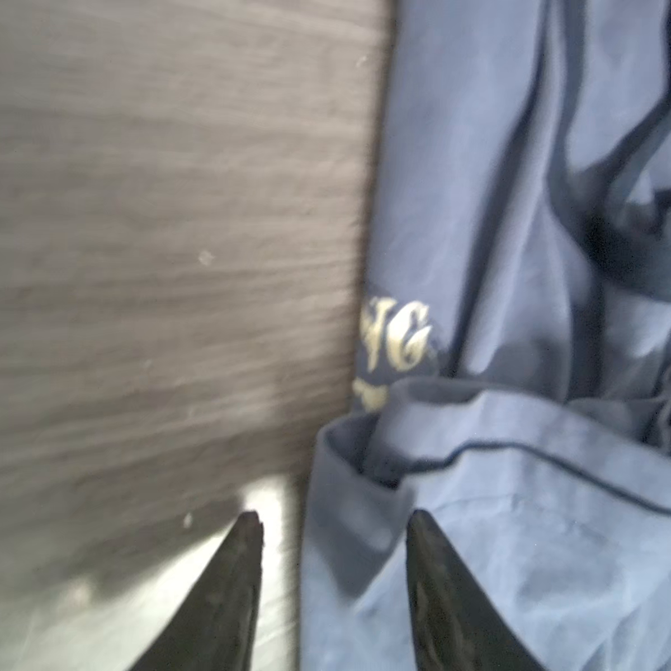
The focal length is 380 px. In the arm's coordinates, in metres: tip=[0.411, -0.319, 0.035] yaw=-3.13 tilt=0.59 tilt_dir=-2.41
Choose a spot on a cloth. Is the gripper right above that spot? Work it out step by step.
Cloth: pixel (599, 147)
Where the gripper would land: (308, 519)
Error right in the picture ~ 0.099 m
Error up in the picture ~ 0.102 m
Picture right, in the arm's axes = (cos(yaw), sin(yaw)) = (cos(-3.13), sin(-3.13)) = (-1.000, -0.012)
Picture up, in the arm's axes = (-sin(yaw), cos(yaw)) = (0.012, -1.000)
Move = error right * picture right + error up * picture up = 0.099 * (-1.000, -0.012) + 0.102 * (0.012, -1.000) = (-0.098, -0.103) m
Target = tip + move = (0.411, -0.319) + (-0.098, -0.103) = (0.313, -0.422) m
Distance to move = sqrt((-0.098)**2 + (-0.103)**2) = 0.142 m
Lined up (within 0.02 m)? 0.142 >= 0.02, so no
